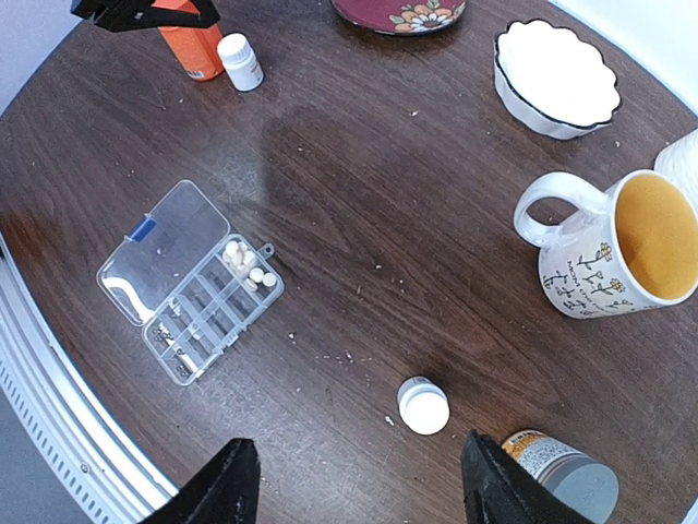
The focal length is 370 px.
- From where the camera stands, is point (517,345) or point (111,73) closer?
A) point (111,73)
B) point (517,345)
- B) point (517,345)
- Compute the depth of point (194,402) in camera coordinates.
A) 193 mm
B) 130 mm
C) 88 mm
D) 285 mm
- D) 285 mm
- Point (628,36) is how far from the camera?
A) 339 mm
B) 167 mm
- A) 339 mm
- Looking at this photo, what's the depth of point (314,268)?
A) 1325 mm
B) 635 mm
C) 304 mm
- C) 304 mm
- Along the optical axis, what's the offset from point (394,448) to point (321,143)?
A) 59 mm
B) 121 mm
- A) 59 mm
